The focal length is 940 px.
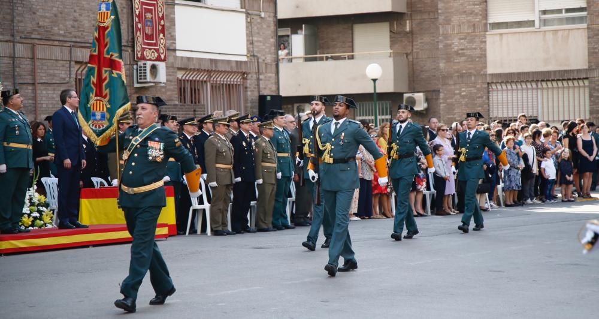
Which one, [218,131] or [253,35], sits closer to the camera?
[218,131]

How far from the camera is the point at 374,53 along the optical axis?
3609cm

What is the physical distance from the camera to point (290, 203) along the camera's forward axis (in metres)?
18.8

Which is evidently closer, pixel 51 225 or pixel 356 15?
pixel 51 225

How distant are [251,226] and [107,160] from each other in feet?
10.0

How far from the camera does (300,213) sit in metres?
18.4

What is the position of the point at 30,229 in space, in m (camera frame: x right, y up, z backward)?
(-4.03, -1.05, -14.11)

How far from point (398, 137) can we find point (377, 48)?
22.4 metres

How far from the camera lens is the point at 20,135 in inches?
539

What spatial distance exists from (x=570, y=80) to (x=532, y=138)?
34.0 feet

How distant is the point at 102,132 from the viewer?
13773mm

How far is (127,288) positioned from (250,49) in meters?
16.3

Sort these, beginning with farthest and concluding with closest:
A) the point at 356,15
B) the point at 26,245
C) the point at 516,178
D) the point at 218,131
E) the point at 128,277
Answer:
the point at 356,15
the point at 516,178
the point at 218,131
the point at 26,245
the point at 128,277

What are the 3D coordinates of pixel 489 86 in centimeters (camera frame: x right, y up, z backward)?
(696, 266, -3447)

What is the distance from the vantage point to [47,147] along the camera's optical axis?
16.2 m

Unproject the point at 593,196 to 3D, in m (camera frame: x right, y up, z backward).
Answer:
(7.69, -0.98, -24.67)

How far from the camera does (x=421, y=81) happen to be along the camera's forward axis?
120ft

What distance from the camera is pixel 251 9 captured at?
24.5 meters

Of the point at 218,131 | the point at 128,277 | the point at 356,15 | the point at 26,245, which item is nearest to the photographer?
the point at 128,277

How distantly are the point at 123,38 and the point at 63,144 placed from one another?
7337 mm

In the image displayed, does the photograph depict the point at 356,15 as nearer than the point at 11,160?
No

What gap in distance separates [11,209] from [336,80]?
23.9 m

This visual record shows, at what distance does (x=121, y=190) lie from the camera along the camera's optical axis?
9.30 meters
